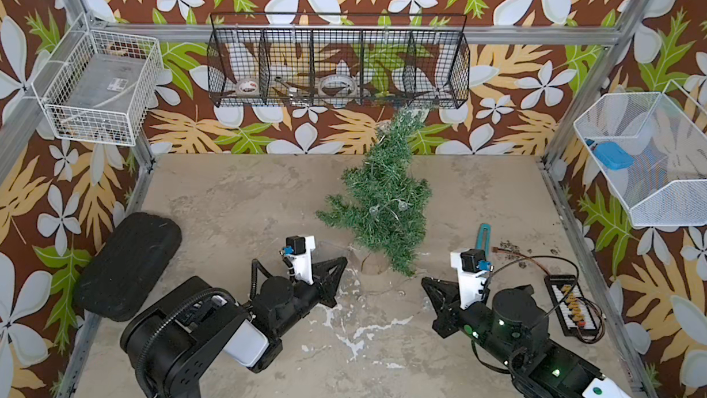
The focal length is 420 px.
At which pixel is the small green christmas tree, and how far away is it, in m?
(383, 209), 0.784 m
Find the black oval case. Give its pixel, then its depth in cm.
(120, 277), 91.1 cm
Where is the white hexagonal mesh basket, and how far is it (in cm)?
(684, 167), 80.0 cm
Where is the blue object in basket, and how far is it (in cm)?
(611, 153), 88.1 cm
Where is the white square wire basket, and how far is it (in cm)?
(101, 85), 87.5 cm
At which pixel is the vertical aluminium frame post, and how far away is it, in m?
(614, 51), 0.977 m
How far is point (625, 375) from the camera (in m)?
0.871
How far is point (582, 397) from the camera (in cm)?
53.8
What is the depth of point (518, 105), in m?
1.137
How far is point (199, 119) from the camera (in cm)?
117.5
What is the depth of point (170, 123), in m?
1.178
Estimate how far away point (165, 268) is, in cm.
100.5
